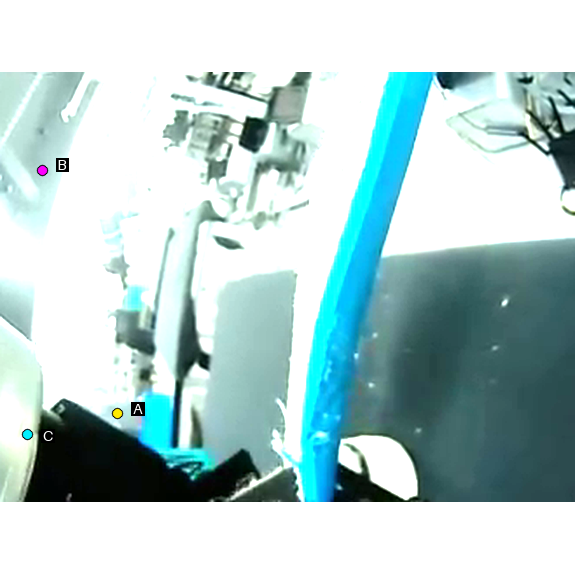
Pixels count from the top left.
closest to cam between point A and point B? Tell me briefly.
Should be point A.
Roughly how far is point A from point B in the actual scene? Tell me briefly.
Roughly 4066 mm in a straight line.
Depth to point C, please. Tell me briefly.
Maybe 77 mm.
